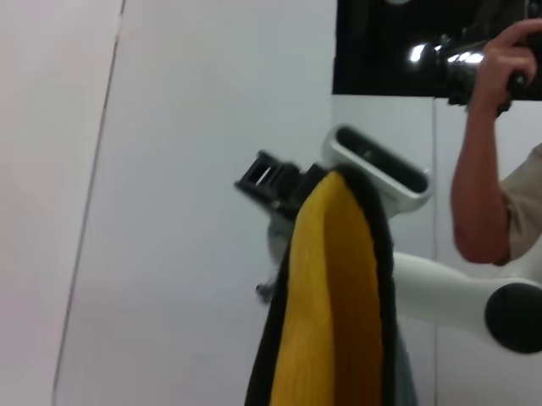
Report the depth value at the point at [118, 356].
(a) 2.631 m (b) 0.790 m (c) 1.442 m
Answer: (b)
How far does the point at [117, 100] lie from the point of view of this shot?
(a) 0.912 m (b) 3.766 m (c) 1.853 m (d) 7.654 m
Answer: (a)
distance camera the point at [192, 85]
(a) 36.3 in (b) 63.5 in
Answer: (a)
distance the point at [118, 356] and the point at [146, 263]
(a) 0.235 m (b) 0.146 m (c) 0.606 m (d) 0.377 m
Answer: (b)
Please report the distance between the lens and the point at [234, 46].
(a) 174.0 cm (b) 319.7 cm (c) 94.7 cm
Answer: (c)
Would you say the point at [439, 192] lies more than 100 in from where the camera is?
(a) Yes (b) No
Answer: (b)
